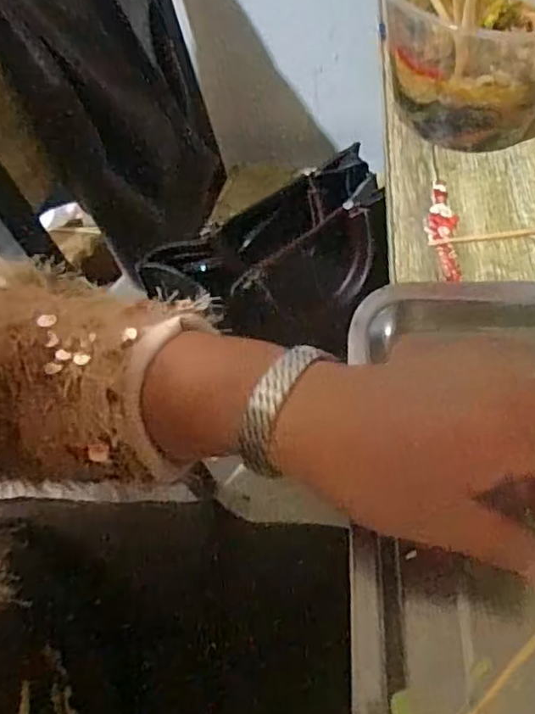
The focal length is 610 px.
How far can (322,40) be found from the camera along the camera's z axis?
788mm

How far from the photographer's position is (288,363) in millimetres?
262

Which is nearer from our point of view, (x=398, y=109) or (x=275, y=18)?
(x=398, y=109)

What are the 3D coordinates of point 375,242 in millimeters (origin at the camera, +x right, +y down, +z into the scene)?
(107, -114, 568)

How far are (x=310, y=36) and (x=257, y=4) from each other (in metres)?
0.081

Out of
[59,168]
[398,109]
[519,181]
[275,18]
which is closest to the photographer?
[519,181]

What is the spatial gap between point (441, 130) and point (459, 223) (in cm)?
7.8

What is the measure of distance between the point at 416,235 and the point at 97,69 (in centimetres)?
32.1

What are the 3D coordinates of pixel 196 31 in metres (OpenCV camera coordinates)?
(-0.098, -0.472, 0.849)

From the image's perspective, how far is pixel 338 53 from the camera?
31.46 inches

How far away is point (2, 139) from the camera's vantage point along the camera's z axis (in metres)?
0.491

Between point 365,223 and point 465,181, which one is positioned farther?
point 365,223

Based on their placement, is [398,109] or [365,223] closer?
[398,109]

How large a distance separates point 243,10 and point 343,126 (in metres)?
0.227

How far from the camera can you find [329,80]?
0.854m

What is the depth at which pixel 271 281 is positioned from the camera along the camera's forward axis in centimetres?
54.4

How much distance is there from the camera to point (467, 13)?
1.011ft

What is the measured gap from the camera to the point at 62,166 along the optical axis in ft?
1.743

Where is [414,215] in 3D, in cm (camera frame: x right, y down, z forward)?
(10.0, -9.7, 38.8)

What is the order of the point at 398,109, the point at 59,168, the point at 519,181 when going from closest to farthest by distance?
the point at 519,181
the point at 398,109
the point at 59,168

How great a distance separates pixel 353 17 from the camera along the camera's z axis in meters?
0.730

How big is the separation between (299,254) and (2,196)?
0.234 metres

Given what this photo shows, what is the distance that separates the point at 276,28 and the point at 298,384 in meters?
0.728
